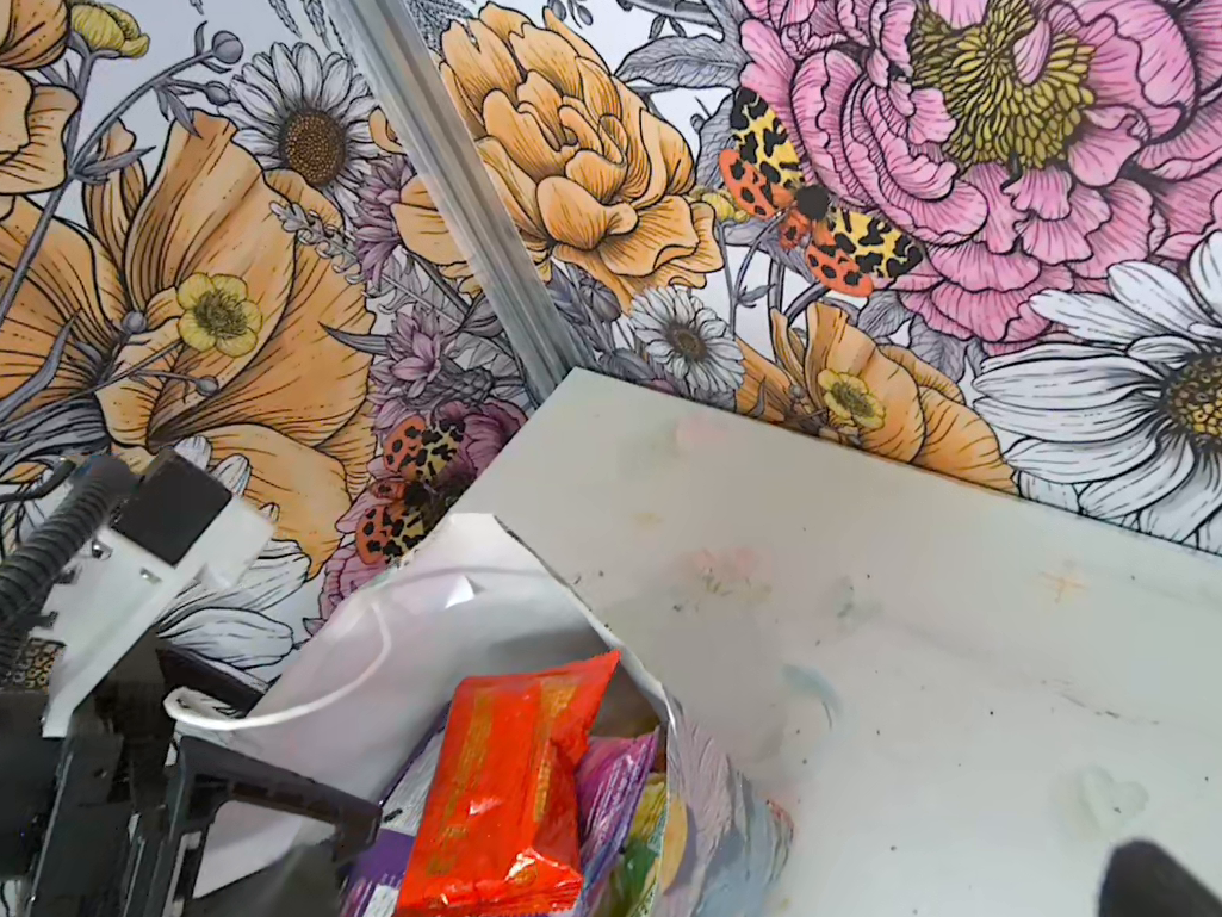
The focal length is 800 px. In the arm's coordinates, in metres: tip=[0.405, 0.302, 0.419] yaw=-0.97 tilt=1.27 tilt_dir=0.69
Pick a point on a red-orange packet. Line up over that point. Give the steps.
Red-orange packet: pixel (497, 838)
Where the gripper would land: below the picture
Offset right in the picture ≈ -0.138 m
Offset up in the picture ≈ 0.086 m
Picture right, in the arm's axes = (cos(yaw), sin(yaw)) = (cos(-0.97), sin(-0.97)) = (0.565, -0.825)
Picture up, in the arm's axes = (-sin(yaw), cos(yaw)) = (0.825, 0.565)
Move = offset right * picture right + offset up * picture up = -0.138 * (0.565, -0.825) + 0.086 * (0.825, 0.565) = (-0.007, 0.162) m
Target = tip + move = (0.405, 0.302) + (-0.007, 0.162) = (0.398, 0.464) m
Distance to move = sqrt((-0.007)^2 + 0.162^2) = 0.162 m
Already lined up (within 0.02 m)? 0.162 >= 0.02, so no
